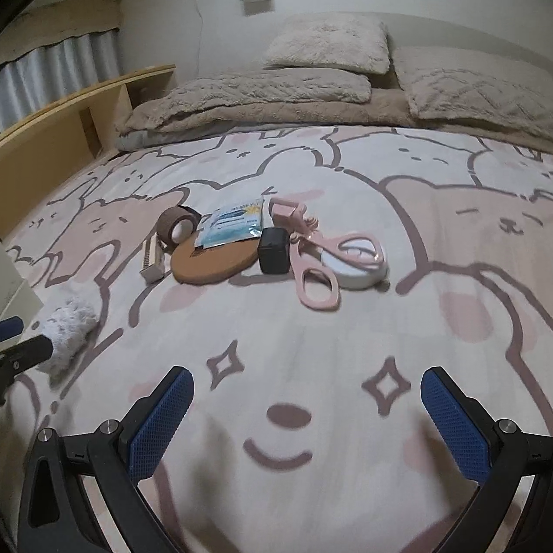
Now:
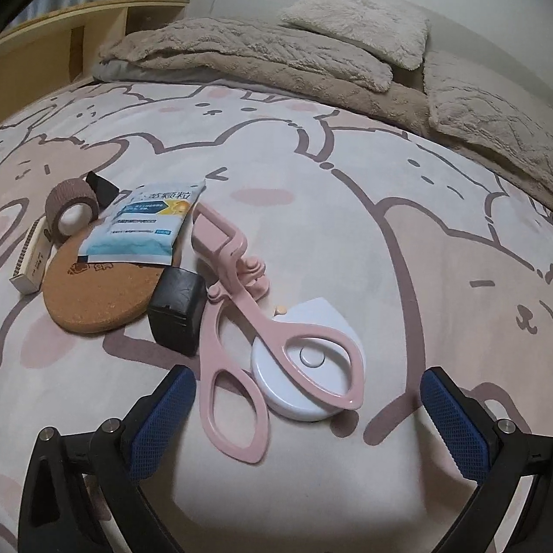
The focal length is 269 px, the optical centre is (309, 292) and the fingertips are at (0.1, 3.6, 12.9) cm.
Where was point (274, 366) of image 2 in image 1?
[335, 259]
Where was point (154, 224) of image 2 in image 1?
[244, 219]
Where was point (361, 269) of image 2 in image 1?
[375, 218]
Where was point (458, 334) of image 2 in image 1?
[451, 239]
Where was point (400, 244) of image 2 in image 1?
[399, 201]
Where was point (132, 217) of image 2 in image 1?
[226, 220]
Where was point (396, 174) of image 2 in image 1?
[391, 161]
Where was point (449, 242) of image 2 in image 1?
[437, 193]
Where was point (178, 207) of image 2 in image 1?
[254, 209]
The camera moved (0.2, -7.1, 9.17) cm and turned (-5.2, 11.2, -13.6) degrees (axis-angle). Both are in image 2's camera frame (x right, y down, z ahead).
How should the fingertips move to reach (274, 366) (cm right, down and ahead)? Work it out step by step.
Match in image 1: (335, 259)
Lens distortion: small
Corrected for the turn = (335, 259) rotated by (5.2, -11.2, 13.6) degrees = (293, 235)
Disparity in y = 235 - 366 = -131 px
Pixels from centre = 235 - 292 = -57 px
Depth = (focal length · move down - pixels from centre · move ahead) / disparity = (269 · (-7.1) - (-57) · 9.17) / (-131) = (-1909.9 - (-522.69)) / (-131) = -1387.21 / (-131) = 10.6 cm
Right of the camera = (x - centre x) · depth / focal length = (274 - 309) · 10.6 / 269 = -1.4 cm
Down from the camera = (y - centre y) · depth / focal length = (366 - 292) · 10.6 / 269 = 2.9 cm
Offset = (right, down, depth) - fingertips = (-1.4, 2.9, 10.6) - (0.1, 3.6, 12.9) = (-1.5, -0.7, -2.3) cm
Is that point where the fingertips would close? maybe
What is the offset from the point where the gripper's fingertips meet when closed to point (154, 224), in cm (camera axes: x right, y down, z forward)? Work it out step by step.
Match in image 1: (244, 219)
Lens distortion: noticeable, but triangulation still works here
Corrected for the turn = (244, 219) rotated by (5.2, -11.2, 13.6) degrees = (207, 165)
Disparity in y = 165 - 224 = -59 px
Pixels from centre = 165 - 292 = -127 px
Depth = (focal length · move down - pixels from centre · move ahead) / disparity = (269 · (-7.1) - (-127) · 9.17) / (-59) = (-1909.9 - (-1164.59)) / (-59) = -745.31 / (-59) = 12.6 cm
Right of the camera ≈ -8.4 cm
Down from the camera ≈ -3.7 cm
Offset = (right, down, depth) - fingertips = (-8.4, -3.7, 12.6) - (0.1, 3.6, 12.9) = (-8.5, -7.3, -0.3) cm
Is that point where the fingertips would close? no
